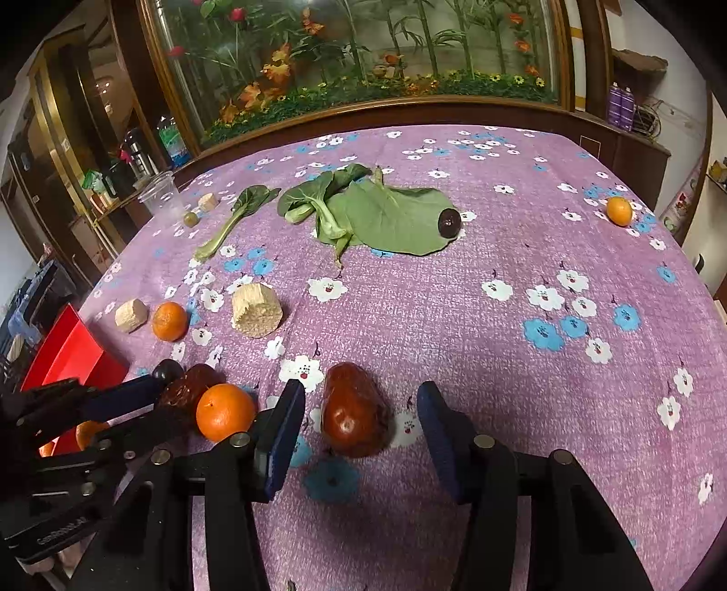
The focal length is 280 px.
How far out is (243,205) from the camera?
0.320 m

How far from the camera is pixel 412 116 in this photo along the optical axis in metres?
0.907

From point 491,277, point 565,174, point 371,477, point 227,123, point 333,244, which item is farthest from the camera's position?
point 227,123

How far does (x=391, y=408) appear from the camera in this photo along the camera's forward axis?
13.4cm

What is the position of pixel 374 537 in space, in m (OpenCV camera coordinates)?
(0.007, 0.098, 0.093)

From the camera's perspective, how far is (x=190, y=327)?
203 mm

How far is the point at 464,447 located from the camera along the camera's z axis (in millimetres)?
73

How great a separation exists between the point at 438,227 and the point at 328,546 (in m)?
0.225

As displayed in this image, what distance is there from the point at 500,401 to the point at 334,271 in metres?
0.144

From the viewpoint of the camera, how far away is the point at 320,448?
127mm

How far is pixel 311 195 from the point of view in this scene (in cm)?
28.7

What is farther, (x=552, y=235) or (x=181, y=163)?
(x=181, y=163)

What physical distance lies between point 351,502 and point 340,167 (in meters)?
0.394

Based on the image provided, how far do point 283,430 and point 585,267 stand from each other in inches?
8.98

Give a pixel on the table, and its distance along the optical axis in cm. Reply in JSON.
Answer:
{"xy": [500, 255], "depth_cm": 18.8}

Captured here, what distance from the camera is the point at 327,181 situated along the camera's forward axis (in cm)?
28.1

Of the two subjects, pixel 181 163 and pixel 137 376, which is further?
pixel 181 163

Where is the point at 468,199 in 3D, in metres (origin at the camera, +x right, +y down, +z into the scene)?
(0.109, -0.113, 0.246)
